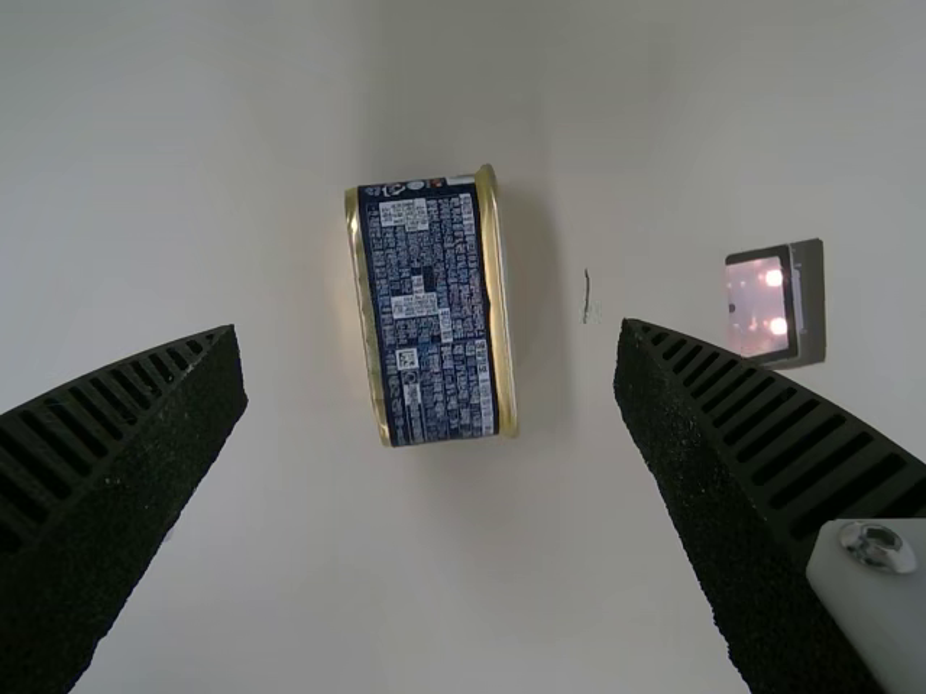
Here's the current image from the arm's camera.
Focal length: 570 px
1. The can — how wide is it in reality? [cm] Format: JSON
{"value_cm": 4.9}
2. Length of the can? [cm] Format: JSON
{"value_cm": 9.0}
